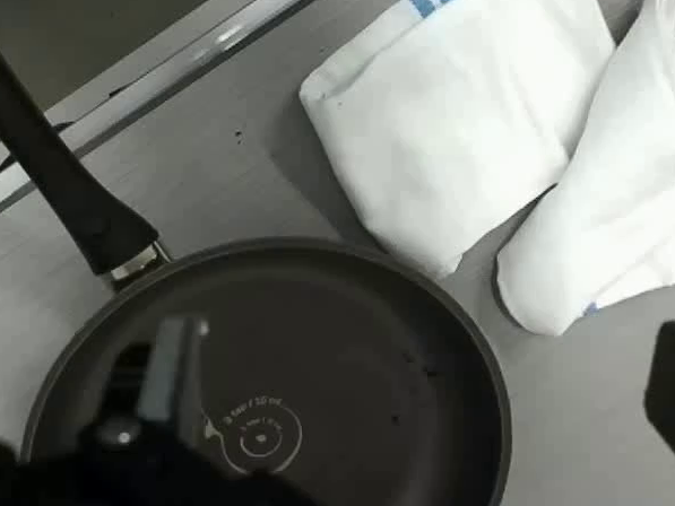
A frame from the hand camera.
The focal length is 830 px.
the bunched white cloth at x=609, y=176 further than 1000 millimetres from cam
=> no
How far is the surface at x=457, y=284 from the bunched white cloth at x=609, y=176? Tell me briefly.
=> Best guess: 123 millimetres.
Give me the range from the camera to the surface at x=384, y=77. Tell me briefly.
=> Looks like 514 millimetres.
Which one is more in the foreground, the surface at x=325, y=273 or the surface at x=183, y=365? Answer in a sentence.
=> The surface at x=183, y=365 is in front.
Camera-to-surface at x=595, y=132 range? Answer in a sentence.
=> It's roughly 557 millimetres from the lens.
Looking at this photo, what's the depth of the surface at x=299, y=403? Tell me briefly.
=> 579 millimetres or so.
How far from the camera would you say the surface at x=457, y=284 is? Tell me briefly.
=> Close to 589 millimetres.
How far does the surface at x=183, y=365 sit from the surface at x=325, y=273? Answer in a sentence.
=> It comes to 408 millimetres.
